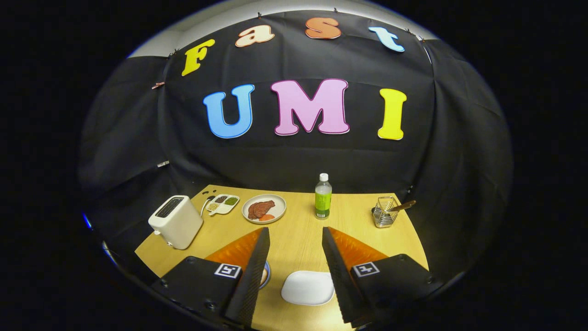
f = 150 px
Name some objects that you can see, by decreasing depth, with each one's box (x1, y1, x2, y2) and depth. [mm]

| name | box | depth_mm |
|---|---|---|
| colorful letter cutout | [203, 84, 254, 139] | 668 |
| white divided tray | [206, 194, 239, 215] | 665 |
| round white plate | [242, 194, 286, 224] | 647 |
| brown steak | [248, 200, 275, 219] | 630 |
| colorful letter cutout | [271, 79, 350, 136] | 602 |
| colorful letter cutout | [378, 89, 407, 140] | 547 |
| green labeled plastic bottle | [315, 173, 332, 218] | 514 |
| wire basket | [373, 196, 400, 228] | 468 |
| orange food slice | [328, 227, 388, 271] | 93 |
| orange food slice | [204, 228, 263, 272] | 93 |

